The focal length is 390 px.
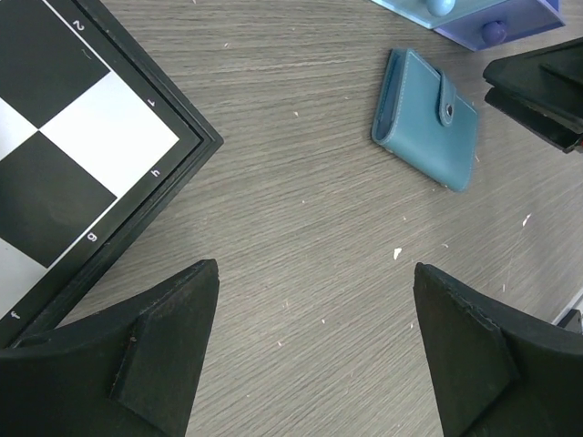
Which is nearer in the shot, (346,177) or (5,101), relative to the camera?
(5,101)

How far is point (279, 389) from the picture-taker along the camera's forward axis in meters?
0.234

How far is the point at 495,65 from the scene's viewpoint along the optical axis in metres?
0.265

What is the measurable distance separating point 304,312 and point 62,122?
16.2 centimetres

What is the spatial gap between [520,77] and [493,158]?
5.32 inches

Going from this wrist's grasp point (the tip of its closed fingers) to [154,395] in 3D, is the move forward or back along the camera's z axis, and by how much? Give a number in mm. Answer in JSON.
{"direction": "back", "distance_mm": 53}

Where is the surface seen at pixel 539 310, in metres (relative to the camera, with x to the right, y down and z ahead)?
(0.304, 0.113, 0.456)

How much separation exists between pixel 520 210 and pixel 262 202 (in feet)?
1.096

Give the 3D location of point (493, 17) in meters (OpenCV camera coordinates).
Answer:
(0.156, -0.155, 0.290)

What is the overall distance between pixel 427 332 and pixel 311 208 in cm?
13.2

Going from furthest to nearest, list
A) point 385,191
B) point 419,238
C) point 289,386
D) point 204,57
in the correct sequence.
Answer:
point 419,238, point 385,191, point 289,386, point 204,57

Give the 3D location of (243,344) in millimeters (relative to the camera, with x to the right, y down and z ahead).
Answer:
(-26, 70, 220)

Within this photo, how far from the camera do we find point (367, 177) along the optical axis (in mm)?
275

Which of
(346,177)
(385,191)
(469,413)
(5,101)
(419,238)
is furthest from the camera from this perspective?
(419,238)

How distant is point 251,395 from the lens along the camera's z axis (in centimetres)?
22.3

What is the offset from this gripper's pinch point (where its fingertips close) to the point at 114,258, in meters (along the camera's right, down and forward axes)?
(-0.078, -0.003, 0.012)

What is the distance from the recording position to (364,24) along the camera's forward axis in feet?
0.884

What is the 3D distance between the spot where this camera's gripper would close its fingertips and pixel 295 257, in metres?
0.091

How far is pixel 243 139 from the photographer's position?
0.712ft

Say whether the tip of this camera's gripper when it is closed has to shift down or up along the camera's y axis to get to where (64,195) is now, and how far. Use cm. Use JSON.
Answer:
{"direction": "up", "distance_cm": 2.7}

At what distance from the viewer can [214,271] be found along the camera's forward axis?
0.491ft

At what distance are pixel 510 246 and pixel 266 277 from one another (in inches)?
12.15

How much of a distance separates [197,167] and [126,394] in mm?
113

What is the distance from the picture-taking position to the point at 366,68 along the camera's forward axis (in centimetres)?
27.1

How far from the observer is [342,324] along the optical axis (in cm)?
26.3

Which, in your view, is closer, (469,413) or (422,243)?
(469,413)
